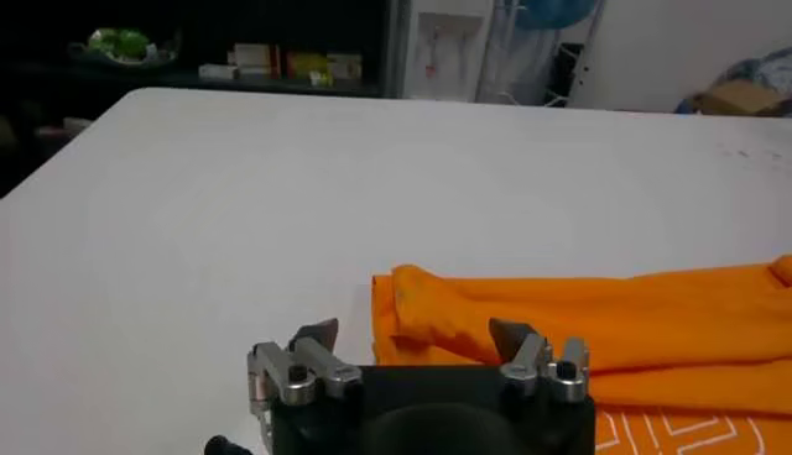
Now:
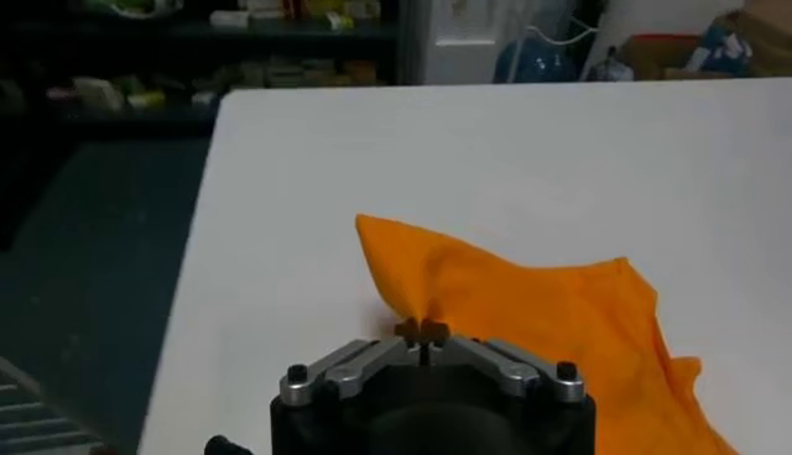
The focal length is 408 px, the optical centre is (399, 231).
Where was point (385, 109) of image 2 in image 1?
[290, 110]
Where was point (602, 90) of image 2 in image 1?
[521, 111]
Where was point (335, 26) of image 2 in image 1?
[315, 83]
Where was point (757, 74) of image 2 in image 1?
hidden
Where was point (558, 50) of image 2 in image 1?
hidden
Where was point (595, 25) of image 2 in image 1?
[565, 95]
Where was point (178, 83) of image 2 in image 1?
hidden
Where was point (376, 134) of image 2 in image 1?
[271, 126]
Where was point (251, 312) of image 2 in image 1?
[41, 254]
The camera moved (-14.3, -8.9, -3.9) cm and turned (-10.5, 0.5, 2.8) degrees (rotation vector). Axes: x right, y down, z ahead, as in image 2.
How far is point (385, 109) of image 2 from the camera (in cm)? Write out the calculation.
Same point in image 1: (290, 110)
Lens distortion: small
Without the rotation = (290, 110) rotated by (10.5, -0.5, -2.8) degrees = (270, 29)
Disparity in x = 270 - 385 = -115 px
Pixels from centre = 270 - 399 = -129 px
Depth = (focal length * move right - pixels from centre * move ahead) / disparity = (408 * (-14.3) - (-129) * (-3.9)) / (-115) = (-5834.4 - 503.1) / (-115) = -6337.5 / (-115) = 55.1 cm
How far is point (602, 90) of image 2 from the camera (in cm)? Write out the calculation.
Same point in image 1: (521, 111)
Lens distortion: small
Without the rotation = (521, 111) rotated by (10.5, -0.5, -2.8) degrees = (518, 18)
Disparity in x = 518 - 602 = -84 px
Pixels from centre = 518 - 399 = 119 px
Depth = (focal length * move right - pixels from centre * move ahead) / disparity = (408 * (-14.3) - 119 * (-3.9)) / (-84) = (-5834.4 - (-464.1)) / (-84) = -5370.3 / (-84) = 63.9 cm
